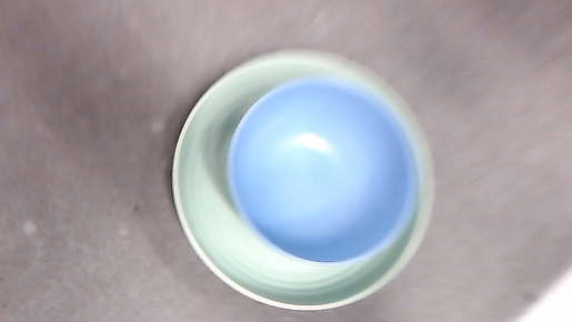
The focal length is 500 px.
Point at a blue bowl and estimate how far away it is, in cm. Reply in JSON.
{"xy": [322, 167], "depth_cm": 40.5}
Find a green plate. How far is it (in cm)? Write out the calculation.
Location: (270, 275)
Endpoints: (209, 88), (396, 274)
Span in the image = √((396 − 209)² + (274 − 88)²) = 264 px
Real span ≈ 20.2 cm
Distance = focal length × real span / span in the image = 500 × 20.2 / 264 = 38.3 cm
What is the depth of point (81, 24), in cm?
41.5
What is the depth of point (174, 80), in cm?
41.6
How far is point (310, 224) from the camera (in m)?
0.39
